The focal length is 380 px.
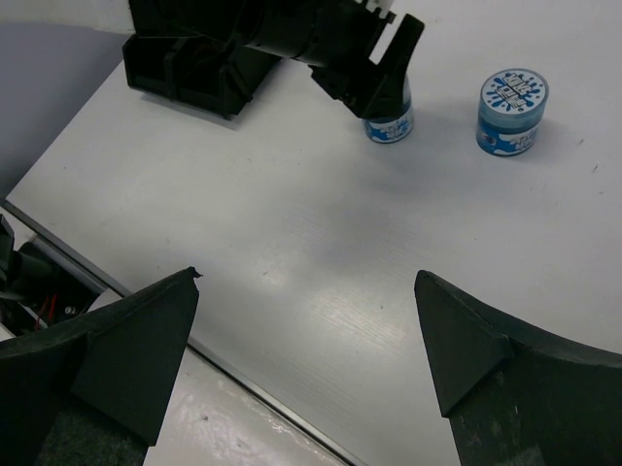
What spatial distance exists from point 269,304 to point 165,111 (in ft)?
1.349

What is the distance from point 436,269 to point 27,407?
37.8 cm

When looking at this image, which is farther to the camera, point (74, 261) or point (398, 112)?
point (74, 261)

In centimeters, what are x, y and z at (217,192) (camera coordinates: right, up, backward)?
(-14.4, 5.3, -53.6)

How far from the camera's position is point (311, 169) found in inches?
19.87

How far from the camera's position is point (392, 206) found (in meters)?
0.447

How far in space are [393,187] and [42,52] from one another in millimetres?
690

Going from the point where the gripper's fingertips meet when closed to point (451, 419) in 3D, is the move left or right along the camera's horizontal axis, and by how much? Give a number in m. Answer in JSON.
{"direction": "right", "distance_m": 0.044}

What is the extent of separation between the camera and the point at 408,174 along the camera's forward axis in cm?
45.9

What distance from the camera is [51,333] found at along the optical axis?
85 mm

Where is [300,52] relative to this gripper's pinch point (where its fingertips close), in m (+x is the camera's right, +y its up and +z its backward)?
(-0.010, 0.168, -0.169)

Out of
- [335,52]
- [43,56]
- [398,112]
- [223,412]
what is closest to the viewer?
[335,52]

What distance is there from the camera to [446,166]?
0.448 metres

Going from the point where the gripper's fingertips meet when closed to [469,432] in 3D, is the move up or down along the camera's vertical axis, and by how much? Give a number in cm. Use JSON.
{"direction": "down", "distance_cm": 3.2}

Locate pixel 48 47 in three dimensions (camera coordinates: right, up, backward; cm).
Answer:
(-49.6, 33.5, -68.9)

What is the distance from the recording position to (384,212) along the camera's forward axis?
44.7 cm

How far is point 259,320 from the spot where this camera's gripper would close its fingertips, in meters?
0.305

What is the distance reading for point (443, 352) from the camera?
4.50 inches

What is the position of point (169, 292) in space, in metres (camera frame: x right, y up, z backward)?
(-0.049, -0.020, -0.124)

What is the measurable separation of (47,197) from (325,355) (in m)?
0.567

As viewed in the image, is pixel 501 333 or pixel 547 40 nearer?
pixel 501 333

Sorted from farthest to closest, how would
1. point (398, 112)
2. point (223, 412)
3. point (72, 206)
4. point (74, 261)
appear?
1. point (72, 206)
2. point (74, 261)
3. point (398, 112)
4. point (223, 412)

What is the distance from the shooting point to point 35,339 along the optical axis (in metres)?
0.081

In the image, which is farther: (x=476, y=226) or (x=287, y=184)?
(x=287, y=184)

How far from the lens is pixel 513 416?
2.89 inches

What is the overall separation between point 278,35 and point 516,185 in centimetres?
29.3

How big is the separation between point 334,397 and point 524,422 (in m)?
0.335
